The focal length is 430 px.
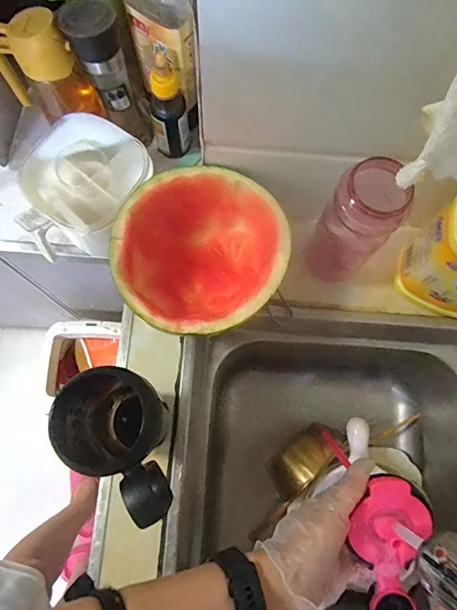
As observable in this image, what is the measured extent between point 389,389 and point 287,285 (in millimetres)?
297

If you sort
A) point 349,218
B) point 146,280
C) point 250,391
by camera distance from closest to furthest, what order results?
point 349,218 → point 146,280 → point 250,391

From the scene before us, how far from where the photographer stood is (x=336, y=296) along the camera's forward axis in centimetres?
58.2

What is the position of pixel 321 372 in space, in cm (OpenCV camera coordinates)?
(16.4, 12.0, 76.5)

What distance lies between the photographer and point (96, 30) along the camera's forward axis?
1.495ft

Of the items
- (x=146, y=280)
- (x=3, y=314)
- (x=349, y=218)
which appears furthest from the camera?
(x=3, y=314)

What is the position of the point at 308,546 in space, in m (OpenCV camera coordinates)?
(0.066, 0.200, 0.359)

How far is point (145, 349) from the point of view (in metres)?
0.552

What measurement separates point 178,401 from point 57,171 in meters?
0.310

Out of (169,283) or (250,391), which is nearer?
(169,283)

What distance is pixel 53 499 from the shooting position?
1.271 metres

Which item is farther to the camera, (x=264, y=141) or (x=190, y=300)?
(x=190, y=300)

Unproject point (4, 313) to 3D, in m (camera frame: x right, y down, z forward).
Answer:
(-0.686, 0.027, 1.327)

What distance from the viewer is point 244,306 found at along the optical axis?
0.450 metres

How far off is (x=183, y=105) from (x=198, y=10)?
24.3 centimetres

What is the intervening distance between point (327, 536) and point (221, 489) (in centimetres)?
34.9

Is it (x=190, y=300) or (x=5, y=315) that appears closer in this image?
(x=190, y=300)

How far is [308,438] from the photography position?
637 millimetres

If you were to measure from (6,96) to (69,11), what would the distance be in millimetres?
205

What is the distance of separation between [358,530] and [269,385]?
0.366m

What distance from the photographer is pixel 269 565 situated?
1.148ft

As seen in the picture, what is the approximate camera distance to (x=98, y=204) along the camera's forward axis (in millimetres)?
530

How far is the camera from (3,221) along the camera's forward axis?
1.964 feet
